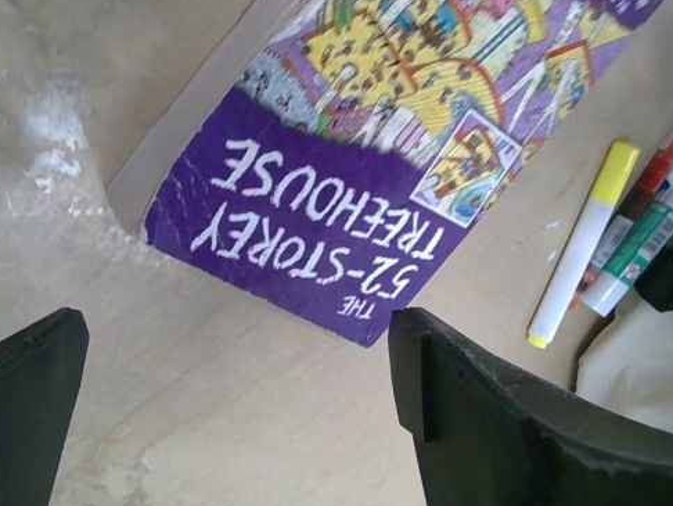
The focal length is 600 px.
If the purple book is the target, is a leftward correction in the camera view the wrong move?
yes

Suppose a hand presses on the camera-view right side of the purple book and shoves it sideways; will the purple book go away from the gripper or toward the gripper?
toward the gripper

